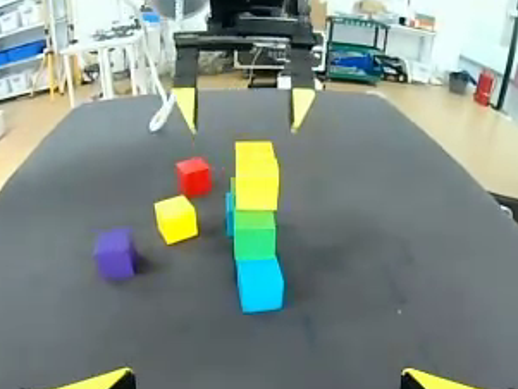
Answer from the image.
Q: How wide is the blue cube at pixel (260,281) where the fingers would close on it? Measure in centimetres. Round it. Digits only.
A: 3
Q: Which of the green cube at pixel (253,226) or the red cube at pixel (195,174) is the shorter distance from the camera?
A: green cube
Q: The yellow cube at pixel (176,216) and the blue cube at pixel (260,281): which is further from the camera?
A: yellow cube
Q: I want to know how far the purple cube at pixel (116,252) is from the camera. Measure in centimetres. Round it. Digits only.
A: 27
